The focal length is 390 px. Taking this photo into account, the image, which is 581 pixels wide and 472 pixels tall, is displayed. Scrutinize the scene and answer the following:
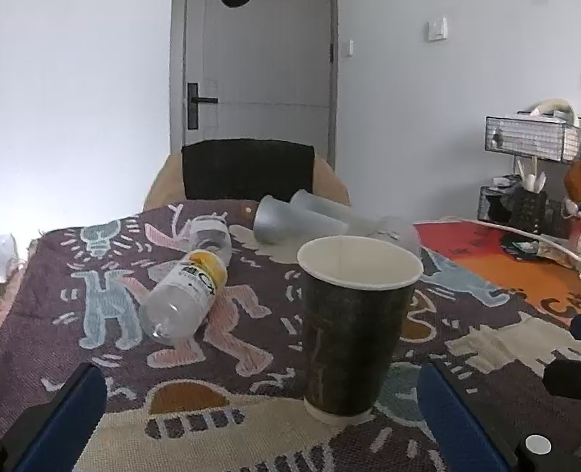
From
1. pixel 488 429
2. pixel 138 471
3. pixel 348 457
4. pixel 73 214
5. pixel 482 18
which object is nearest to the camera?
pixel 488 429

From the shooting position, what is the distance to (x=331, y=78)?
2.055 m

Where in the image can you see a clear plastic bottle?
(187, 292)

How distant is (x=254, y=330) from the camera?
42.2cm

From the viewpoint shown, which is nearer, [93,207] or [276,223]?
[276,223]

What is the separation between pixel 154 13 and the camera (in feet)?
5.349

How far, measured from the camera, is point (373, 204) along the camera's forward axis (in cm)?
184.1

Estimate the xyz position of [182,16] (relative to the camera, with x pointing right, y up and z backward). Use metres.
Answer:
(-0.512, 1.103, -1.675)

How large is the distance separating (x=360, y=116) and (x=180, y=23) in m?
1.012

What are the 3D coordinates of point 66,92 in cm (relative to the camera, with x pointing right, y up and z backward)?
(-107.5, 71.9, -159.1)

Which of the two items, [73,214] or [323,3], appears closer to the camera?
[73,214]

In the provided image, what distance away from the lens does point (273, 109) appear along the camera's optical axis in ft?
6.534

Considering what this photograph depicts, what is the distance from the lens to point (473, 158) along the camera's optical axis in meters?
1.207

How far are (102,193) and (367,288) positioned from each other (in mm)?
1872

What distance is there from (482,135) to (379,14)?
2.780 feet

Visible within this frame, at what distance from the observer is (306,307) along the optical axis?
0.263 meters

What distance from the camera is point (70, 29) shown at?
1.500 meters

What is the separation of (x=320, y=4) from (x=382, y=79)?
0.672m
